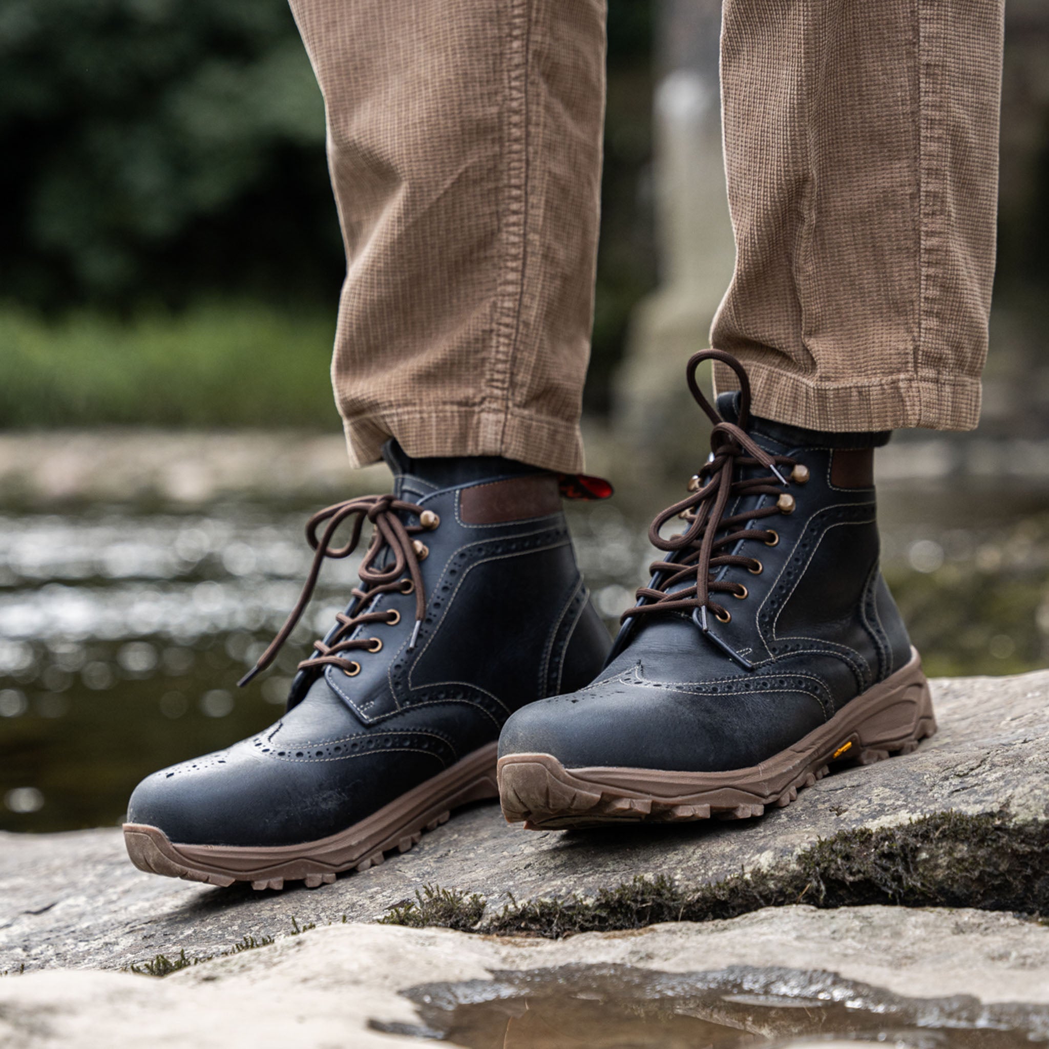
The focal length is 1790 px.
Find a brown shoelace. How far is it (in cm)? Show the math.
Pixel: (711, 511)
Edge pixels: (688, 609), (740, 364)
Span in pixels = √((740 - 688)² + (609 - 364)²) = 250 px
True span ≈ 13.5 cm
Distance = focal length · true span / span in pixels = 1790 · 13.5 / 250 = 96.7 cm
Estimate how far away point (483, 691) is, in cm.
101.8
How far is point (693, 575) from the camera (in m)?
0.962
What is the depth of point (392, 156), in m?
1.006
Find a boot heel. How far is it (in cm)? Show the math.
Pixel: (896, 715)
Edge pixels: (865, 763), (920, 660)
Span in pixels = √((920 - 865)² + (763 - 660)²) = 117 px
True span ≈ 6.5 cm
Distance = focal length · true span / span in pixels = 1790 · 6.5 / 117 = 99.4 cm
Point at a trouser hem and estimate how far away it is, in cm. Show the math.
Pixel: (861, 400)
Edge pixels: (714, 385), (979, 408)
Span in pixels = √((979 - 714)² + (408 - 385)²) = 266 px
True span ≈ 13.9 cm
Distance = focal length · true span / span in pixels = 1790 · 13.9 / 266 = 93.5 cm
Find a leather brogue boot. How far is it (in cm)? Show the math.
Pixel: (388, 685)
Edge pixels: (208, 878), (556, 479)
Span in pixels = √((556 - 208)² + (878 - 479)²) = 529 px
True span ≈ 29.7 cm
Distance = focal length · true span / span in pixels = 1790 · 29.7 / 529 = 100.5 cm
